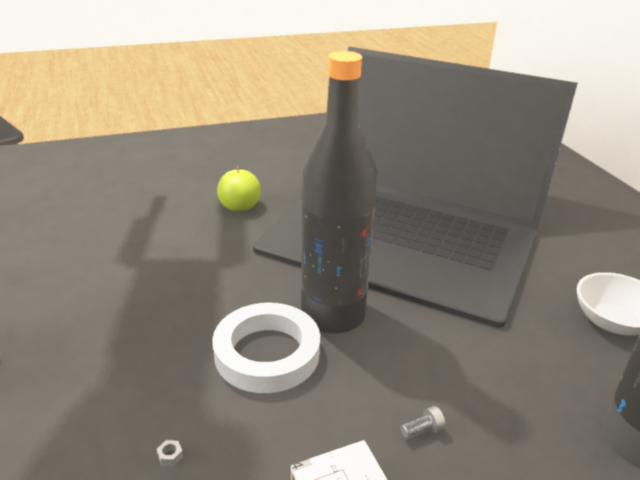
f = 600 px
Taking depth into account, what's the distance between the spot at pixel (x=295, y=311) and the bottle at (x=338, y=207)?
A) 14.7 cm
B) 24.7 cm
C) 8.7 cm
A
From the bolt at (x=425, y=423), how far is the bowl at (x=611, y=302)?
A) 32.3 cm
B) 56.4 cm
A
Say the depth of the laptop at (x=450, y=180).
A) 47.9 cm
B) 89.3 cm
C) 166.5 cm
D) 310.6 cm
B
